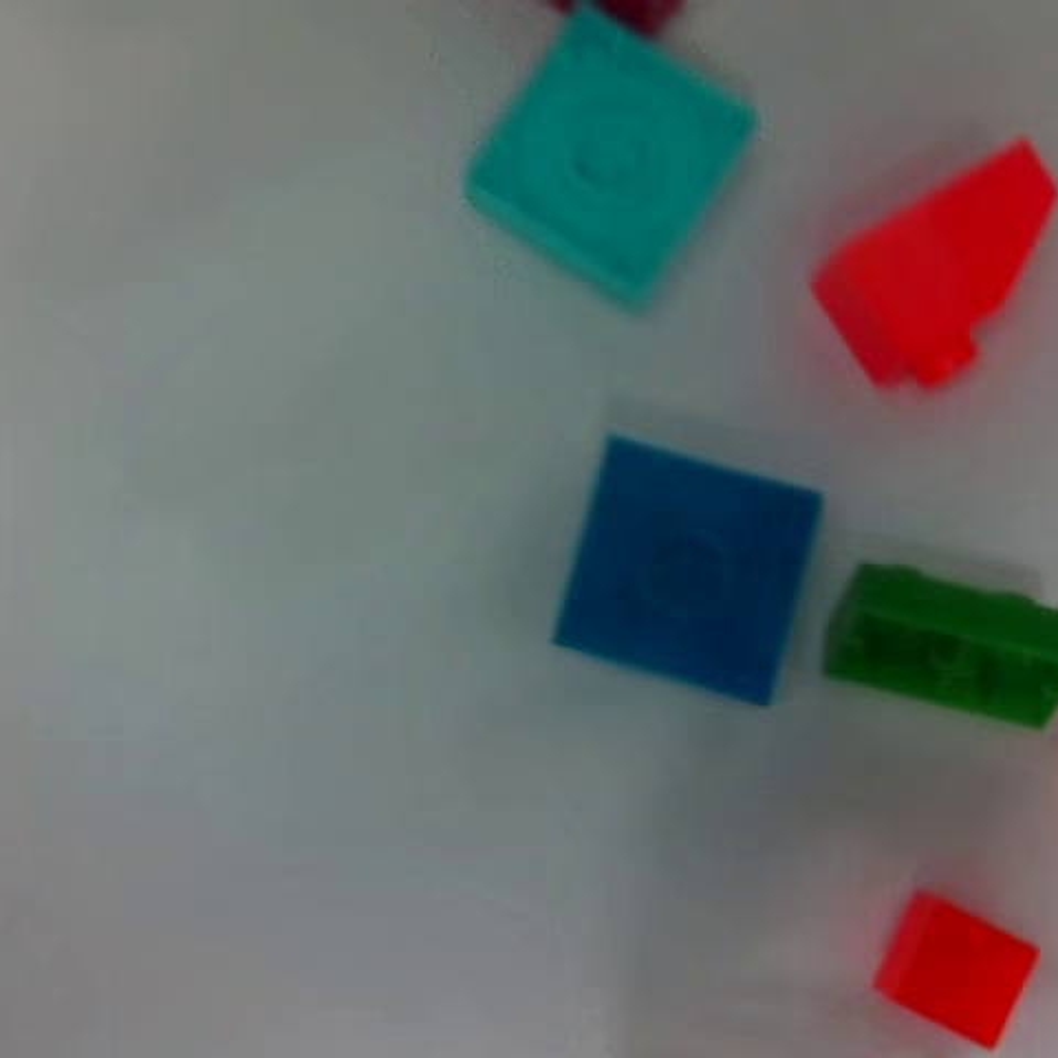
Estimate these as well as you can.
<question>How wide does the blue block at [693, 556] measure? Tell me briefly.</question>
<answer>The breadth of the blue block at [693, 556] is about 0.031 m.</answer>
